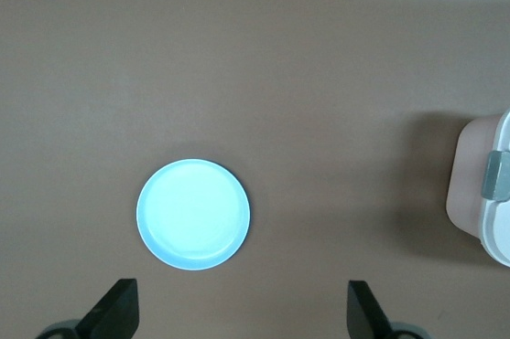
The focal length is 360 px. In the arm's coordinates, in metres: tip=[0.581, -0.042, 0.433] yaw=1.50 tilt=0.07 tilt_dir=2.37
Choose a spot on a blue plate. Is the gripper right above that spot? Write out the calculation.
Blue plate: at (193, 207)
Spot straight below the gripper: (247, 195)
Gap right in the image: about -0.091 m
Gap up in the image: about -0.019 m
Image right, in the arm's axes = (cos(yaw), sin(yaw)) = (cos(1.50), sin(1.50)) = (0.071, 0.997)
Image up, in the arm's axes = (-sin(yaw), cos(yaw)) = (-0.997, 0.071)
Move = gap right * image right + gap up * image up = -0.091 * (0.071, 0.997) + (-0.019) * (-0.997, 0.071) = (0.012, -0.092) m
New position = tip + move = (0.581, -0.042) + (0.012, -0.092) = (0.593, -0.134) m
Length of the move = sqrt(0.012^2 + (-0.092)^2) = 0.093 m
Lined up (within 0.02 m)? 0.093 >= 0.02, so no
